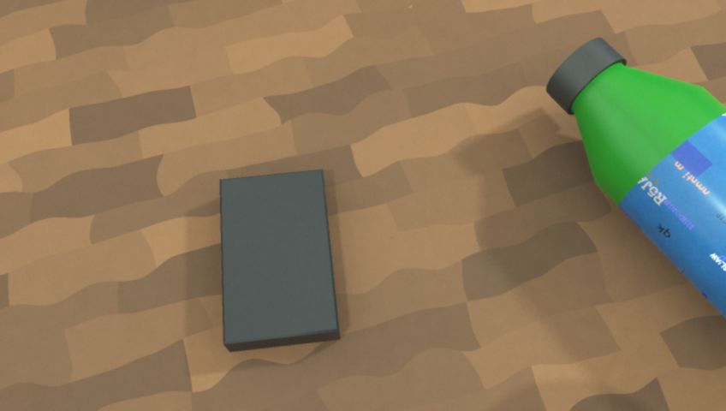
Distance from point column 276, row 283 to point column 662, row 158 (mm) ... 144
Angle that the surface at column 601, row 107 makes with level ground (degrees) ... 55
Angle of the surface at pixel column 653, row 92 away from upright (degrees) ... 64
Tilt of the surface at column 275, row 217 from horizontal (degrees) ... 0
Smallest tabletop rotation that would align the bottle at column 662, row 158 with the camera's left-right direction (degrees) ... 55
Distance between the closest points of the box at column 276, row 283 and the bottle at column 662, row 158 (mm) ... 98
